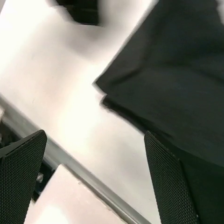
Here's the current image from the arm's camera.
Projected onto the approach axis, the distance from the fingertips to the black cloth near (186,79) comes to 15.0 cm.
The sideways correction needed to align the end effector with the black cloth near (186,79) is 14.2 cm to the right.
